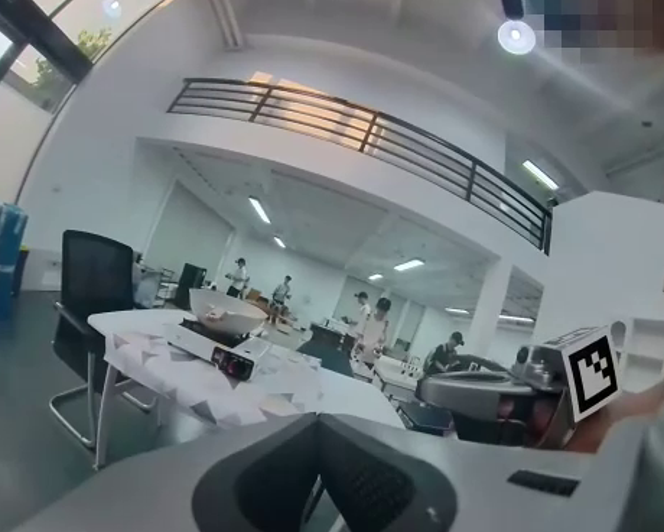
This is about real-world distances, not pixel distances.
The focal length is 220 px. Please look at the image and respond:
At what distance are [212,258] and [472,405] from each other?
5919 mm

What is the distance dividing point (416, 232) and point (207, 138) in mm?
3310

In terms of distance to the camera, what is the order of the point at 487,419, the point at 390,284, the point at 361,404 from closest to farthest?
the point at 487,419
the point at 361,404
the point at 390,284

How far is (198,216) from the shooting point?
4.657m

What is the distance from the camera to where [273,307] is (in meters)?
4.872

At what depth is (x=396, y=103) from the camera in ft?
9.587

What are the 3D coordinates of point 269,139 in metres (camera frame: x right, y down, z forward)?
(-0.750, -1.578, 2.507)

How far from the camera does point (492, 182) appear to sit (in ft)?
9.178

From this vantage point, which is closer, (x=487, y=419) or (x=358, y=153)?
(x=487, y=419)

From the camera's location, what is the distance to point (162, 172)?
3178 mm

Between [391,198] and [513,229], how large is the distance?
70.48 inches

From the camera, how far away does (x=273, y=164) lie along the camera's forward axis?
8.428 ft

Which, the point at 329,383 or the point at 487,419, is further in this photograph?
the point at 329,383

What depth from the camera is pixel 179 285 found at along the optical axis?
169.58 inches

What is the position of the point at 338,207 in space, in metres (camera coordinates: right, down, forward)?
(0.112, -0.990, 3.685)

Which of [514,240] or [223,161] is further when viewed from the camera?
[223,161]

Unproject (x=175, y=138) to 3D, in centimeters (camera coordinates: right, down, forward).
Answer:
(-211.4, -185.0, 246.5)

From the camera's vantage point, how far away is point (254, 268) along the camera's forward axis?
17.178 feet

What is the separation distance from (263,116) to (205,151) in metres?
0.937

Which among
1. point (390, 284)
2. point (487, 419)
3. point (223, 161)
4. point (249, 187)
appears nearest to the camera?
point (487, 419)

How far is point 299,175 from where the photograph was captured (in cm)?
270.9

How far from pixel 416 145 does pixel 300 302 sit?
3945 millimetres

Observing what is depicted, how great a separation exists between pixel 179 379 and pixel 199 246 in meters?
5.395
